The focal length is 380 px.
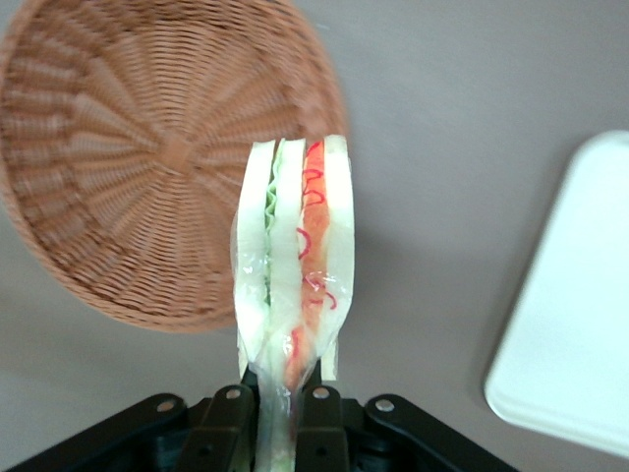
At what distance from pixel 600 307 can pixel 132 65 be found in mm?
457

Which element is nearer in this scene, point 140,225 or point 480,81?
point 480,81

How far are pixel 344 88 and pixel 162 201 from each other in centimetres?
18.9

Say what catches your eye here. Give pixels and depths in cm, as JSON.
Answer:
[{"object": "sandwich", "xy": [292, 295], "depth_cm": 13.1}, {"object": "cream tray", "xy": [575, 324], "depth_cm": 33.6}, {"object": "reddish-brown wicker basket", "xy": [147, 167], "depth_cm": 34.2}]

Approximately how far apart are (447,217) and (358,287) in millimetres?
101

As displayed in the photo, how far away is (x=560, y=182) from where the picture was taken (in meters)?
0.316

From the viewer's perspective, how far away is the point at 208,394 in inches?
15.56

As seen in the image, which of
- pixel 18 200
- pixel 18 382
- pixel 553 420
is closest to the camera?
pixel 18 200

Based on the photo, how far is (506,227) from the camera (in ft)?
1.079

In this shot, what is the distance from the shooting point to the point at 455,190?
0.328m

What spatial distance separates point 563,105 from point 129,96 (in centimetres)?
36.5

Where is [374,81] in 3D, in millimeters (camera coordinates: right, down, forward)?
(48, -133, 317)

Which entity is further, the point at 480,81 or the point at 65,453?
the point at 480,81

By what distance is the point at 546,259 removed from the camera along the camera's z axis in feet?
1.074

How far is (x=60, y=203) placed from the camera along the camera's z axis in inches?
13.54

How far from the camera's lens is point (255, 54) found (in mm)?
308

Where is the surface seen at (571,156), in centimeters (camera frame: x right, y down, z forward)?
(20.9, -6.9, 31.2)

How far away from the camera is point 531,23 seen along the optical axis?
0.297m
